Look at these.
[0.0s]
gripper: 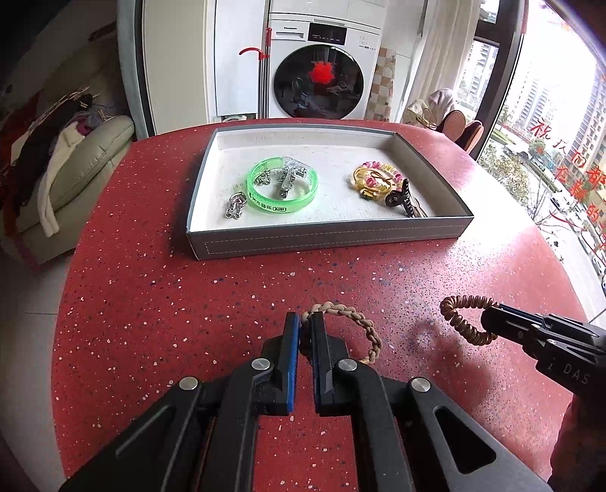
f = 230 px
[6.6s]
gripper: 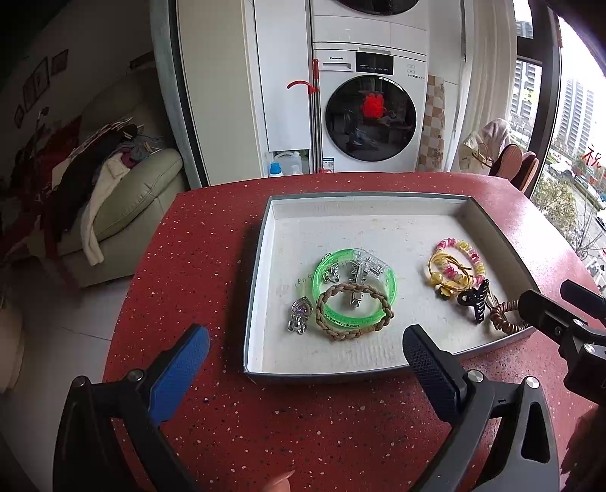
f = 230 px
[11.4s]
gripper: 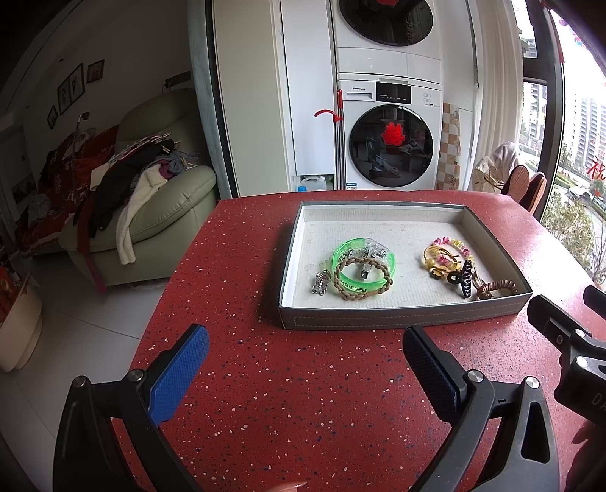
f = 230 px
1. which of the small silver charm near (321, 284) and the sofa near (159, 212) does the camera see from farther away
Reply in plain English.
My answer is the sofa.
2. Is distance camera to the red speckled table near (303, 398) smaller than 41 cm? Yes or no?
yes
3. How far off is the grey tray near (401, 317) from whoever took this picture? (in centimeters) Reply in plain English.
I'd say 19.6 cm.
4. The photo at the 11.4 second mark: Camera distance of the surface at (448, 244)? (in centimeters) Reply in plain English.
I'd estimate 30.3 cm.
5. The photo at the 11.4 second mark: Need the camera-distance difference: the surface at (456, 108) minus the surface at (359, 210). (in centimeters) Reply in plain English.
It's 60.7 cm farther away.
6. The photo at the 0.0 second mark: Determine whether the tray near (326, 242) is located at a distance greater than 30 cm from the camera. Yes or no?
no
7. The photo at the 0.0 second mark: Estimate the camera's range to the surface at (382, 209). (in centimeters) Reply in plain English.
It's 24.5 cm away.
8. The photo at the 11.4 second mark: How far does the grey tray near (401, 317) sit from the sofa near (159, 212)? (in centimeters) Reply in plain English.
About 89.3 cm.
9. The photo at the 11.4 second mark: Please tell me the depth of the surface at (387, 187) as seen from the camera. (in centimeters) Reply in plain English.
I'd say 128.6 cm.
